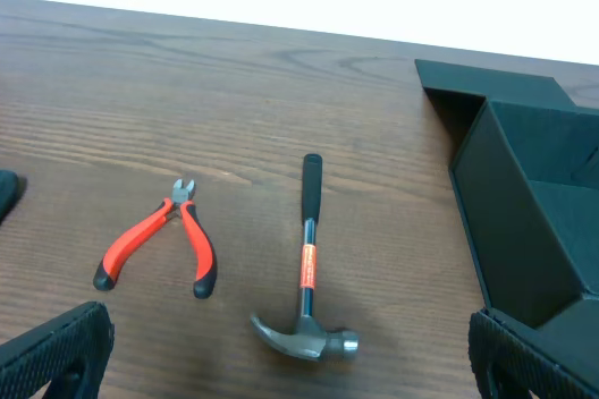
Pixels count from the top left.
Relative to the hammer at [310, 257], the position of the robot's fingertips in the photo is lower.
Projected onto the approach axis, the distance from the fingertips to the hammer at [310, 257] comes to 14.2 centimetres.
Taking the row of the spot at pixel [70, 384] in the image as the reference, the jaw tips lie above it.
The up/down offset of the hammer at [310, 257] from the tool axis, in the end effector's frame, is 8.1 centimetres down.
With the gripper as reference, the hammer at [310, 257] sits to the right.
